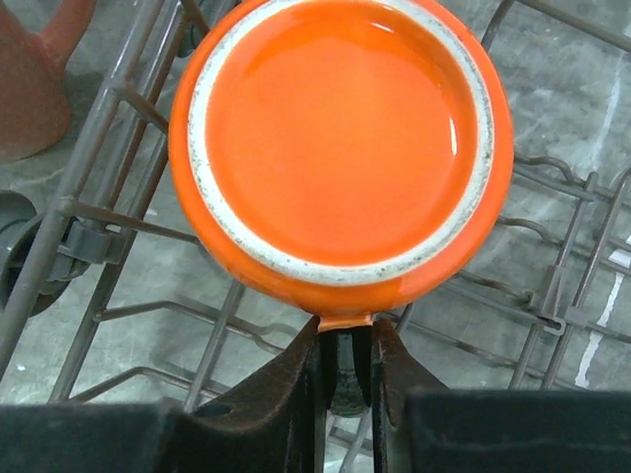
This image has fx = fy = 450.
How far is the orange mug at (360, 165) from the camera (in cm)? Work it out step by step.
Real size ≈ 8.0 cm
Endpoints: (171, 165), (512, 165)
Apparent size = 512 − 171 = 341 px
Distance from the camera = focal length × real size ÷ apparent size = 450 × 8.0 ÷ 341 = 10.6 cm
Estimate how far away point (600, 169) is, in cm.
20.6
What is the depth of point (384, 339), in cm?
11.8
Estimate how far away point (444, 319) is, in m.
0.200
